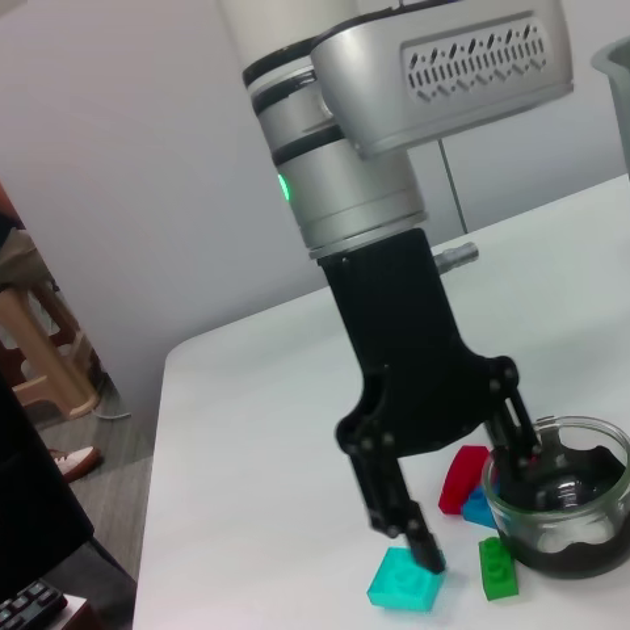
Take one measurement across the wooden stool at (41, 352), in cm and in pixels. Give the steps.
Physical size ~ 36.2 cm
Opposite edges: (4, 290), (80, 415)
Size in the image = sqrt((80 - 4)**2 + (415 - 290)**2) = 146 px
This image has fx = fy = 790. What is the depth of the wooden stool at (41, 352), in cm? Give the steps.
Distance from the camera = focal length * physical size / size in the image = 790 * 36.2 / 146 = 195.9 cm
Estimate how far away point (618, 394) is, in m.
0.50
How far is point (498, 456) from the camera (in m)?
0.40
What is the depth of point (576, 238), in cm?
71.3
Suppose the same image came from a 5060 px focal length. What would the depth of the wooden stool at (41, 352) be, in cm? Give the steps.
Distance from the camera = focal length * physical size / size in the image = 5060 * 36.2 / 146 = 1254.6 cm
